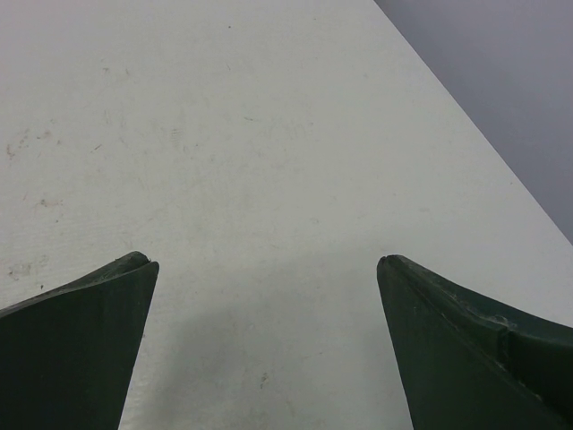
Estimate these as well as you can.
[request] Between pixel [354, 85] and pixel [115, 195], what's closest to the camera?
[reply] Pixel [115, 195].
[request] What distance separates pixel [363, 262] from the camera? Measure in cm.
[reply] ~22.9 centimetres.
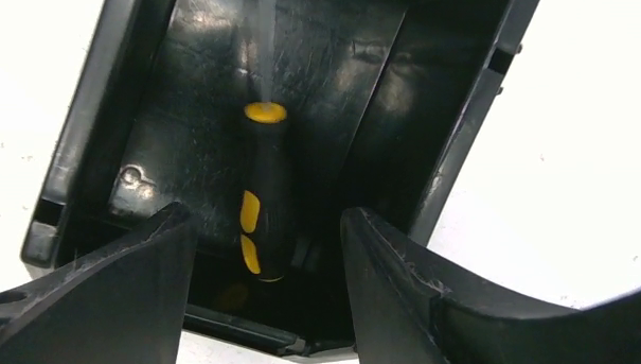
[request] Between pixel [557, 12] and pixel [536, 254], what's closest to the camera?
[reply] Pixel [557, 12].
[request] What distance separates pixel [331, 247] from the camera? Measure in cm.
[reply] ~22.2 centimetres.
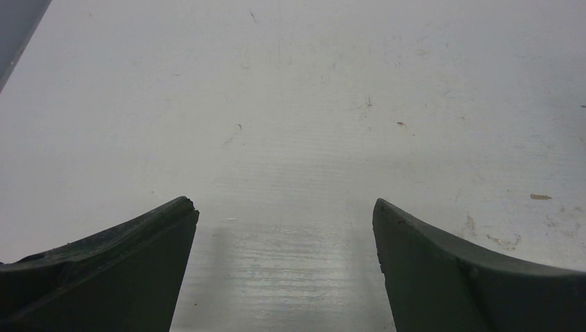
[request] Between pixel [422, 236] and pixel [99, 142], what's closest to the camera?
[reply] Pixel [422, 236].
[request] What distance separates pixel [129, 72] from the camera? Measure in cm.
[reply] ~23.9 centimetres.
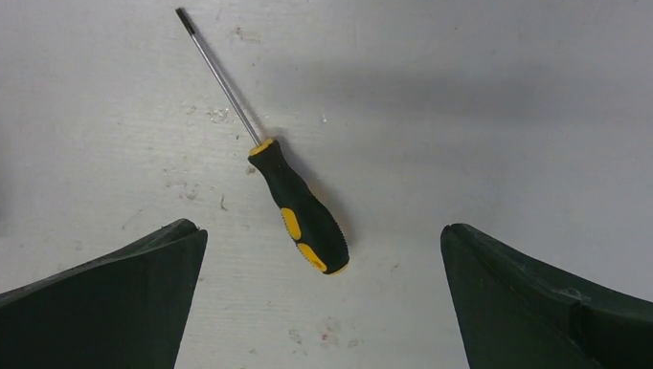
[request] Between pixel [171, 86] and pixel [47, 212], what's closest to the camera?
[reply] Pixel [171, 86].
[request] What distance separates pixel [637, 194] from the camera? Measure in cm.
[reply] ~23.0 centimetres.
